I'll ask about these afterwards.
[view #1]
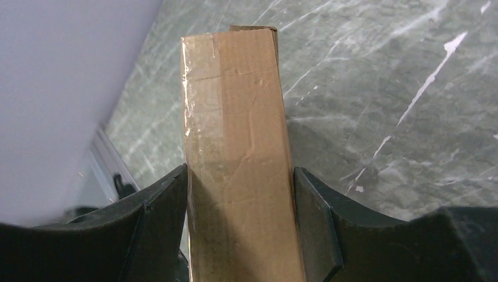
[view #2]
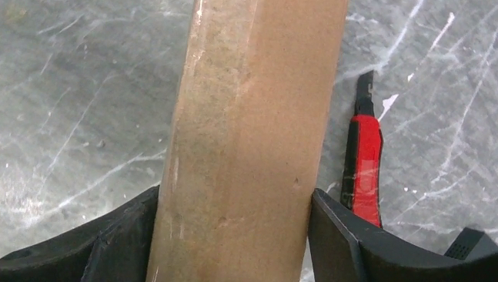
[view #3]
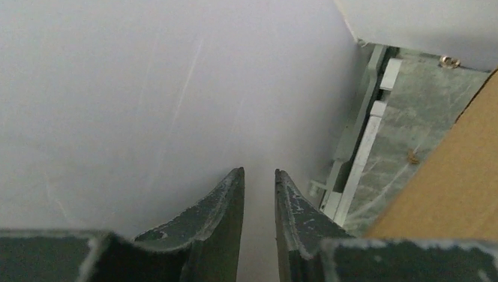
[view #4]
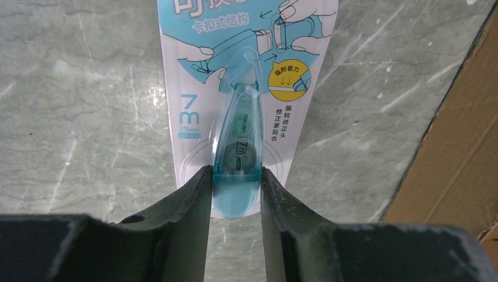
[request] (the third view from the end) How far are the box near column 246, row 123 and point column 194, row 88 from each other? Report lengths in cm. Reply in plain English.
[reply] The box near column 246, row 123 and point column 194, row 88 sit about 2.2 cm from each other.
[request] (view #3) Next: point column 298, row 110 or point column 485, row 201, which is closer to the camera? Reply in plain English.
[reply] Between point column 298, row 110 and point column 485, row 201, the one closer to the camera is point column 485, row 201.
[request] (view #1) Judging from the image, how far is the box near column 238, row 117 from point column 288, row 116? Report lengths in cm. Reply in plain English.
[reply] As the crow flies, the box near column 238, row 117 to point column 288, row 116 is 19.1 cm.
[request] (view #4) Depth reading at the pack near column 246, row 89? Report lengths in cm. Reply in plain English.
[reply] The distance between the lens and the pack near column 246, row 89 is 13.0 cm.
